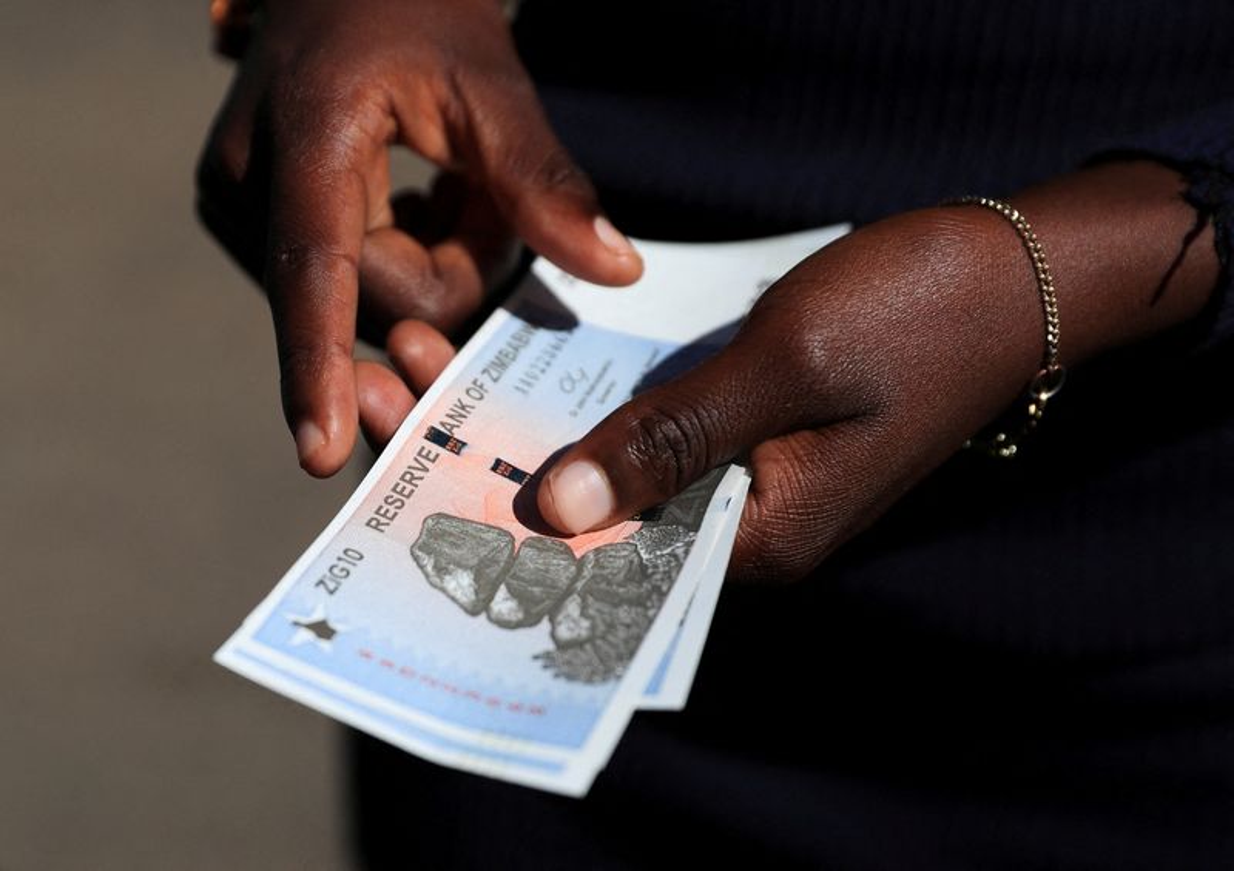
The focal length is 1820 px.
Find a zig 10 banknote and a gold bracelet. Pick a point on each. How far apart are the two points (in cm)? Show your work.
Zig 10 banknote: pixel (485, 560), depth ≈ 37.8 cm
Gold bracelet: pixel (1051, 355), depth ≈ 40.2 cm
Difference in the image plane ≈ 13.1 cm
Depth difference = 40.2 - 37.8 = 2.4 cm
Total distance = sqrt(difference in the image plane^2 + depth difference^2) = sqrt(13.1^2 + 2.4^2) = 13.3 cm
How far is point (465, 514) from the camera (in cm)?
38.9
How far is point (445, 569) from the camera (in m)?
0.376
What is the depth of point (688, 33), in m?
0.452
